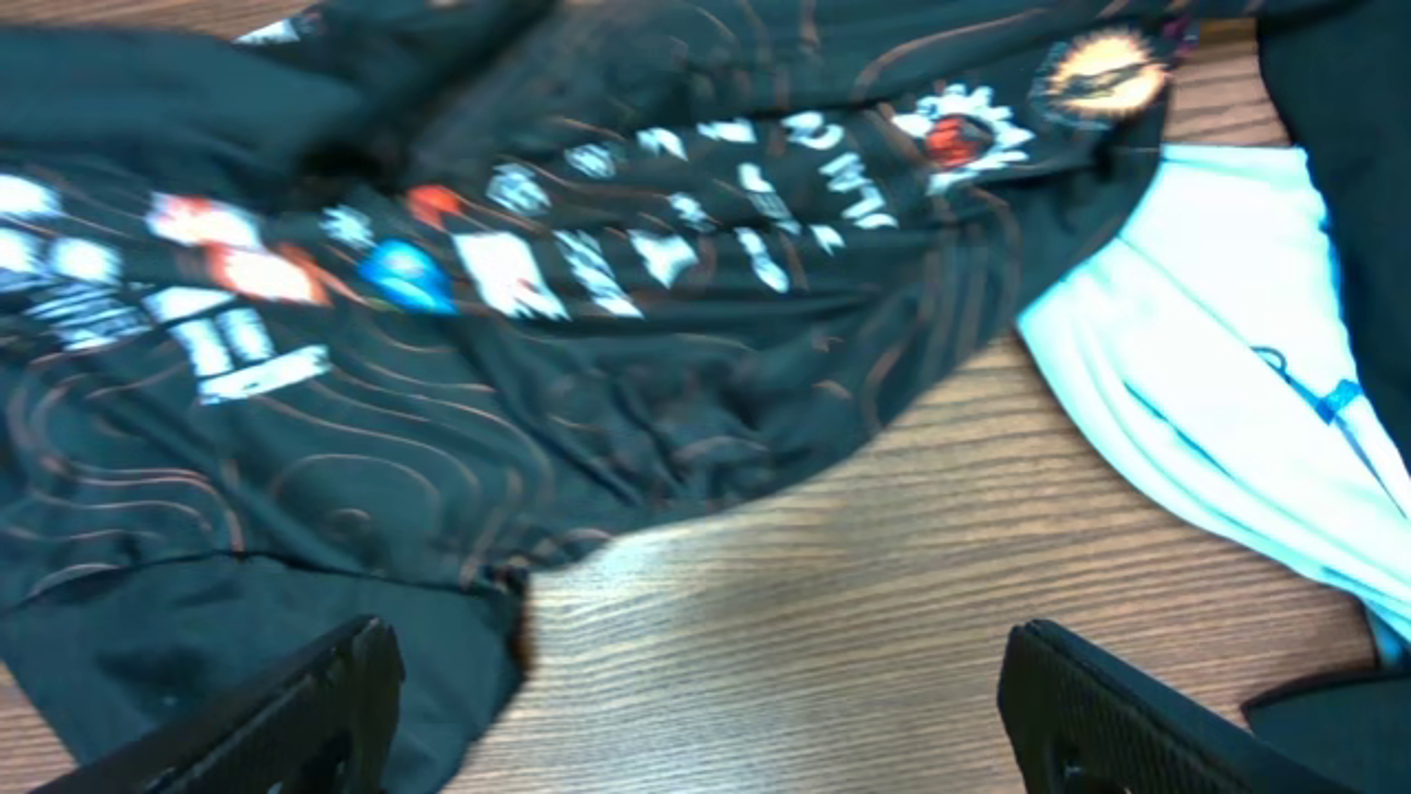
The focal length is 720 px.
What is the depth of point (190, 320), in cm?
30.3
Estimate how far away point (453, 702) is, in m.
0.281
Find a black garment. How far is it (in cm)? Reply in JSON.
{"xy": [457, 312], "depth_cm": 29.3}
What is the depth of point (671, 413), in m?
0.284
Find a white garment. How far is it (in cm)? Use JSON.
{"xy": [1187, 334], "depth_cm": 26.1}
